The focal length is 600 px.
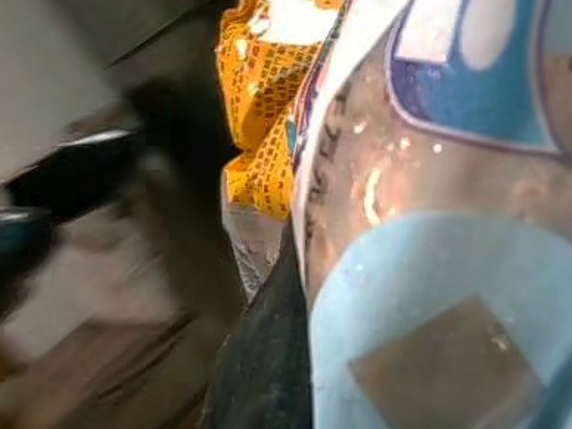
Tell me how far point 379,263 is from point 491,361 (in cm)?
1.5

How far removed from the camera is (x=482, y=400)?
6.2 cm

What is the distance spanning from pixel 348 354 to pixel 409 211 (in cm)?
1.6

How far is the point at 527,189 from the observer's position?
59 millimetres

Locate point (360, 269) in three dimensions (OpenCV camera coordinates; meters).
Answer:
(0.008, 0.006, 0.064)

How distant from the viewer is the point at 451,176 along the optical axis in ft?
0.20

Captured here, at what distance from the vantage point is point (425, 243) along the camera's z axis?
0.06 meters

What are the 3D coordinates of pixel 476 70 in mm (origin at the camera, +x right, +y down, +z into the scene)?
(19, -15, 58)

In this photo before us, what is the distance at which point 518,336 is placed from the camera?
0.06 m

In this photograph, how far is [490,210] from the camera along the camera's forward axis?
5.9 cm

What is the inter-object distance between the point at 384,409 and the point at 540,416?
0.055 ft

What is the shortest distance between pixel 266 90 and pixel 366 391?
62mm

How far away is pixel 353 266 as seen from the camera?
0.211 feet

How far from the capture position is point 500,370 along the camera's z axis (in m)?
0.06

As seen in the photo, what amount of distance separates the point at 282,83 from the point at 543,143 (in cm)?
5.7

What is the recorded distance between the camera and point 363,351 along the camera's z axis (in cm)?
6.3

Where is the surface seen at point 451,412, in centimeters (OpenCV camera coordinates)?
(1.7, 2.0, 6.2)

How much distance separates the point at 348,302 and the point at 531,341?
20 millimetres
